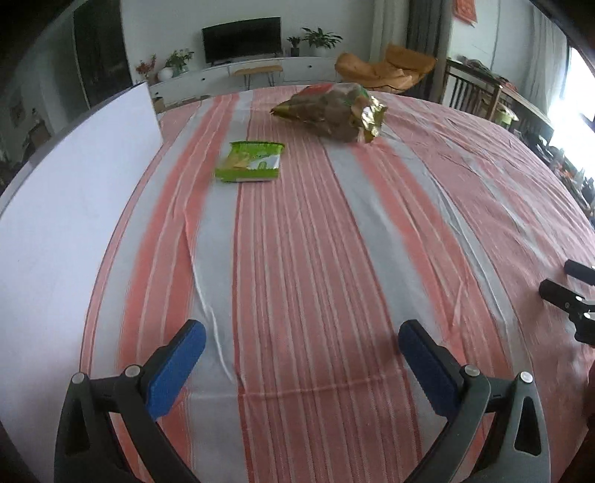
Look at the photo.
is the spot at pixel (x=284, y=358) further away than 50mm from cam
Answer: yes
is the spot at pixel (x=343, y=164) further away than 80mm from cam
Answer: yes
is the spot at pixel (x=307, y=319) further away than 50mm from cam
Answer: yes
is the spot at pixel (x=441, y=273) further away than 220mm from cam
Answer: no
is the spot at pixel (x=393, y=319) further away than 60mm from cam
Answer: yes
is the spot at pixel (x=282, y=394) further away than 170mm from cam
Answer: no
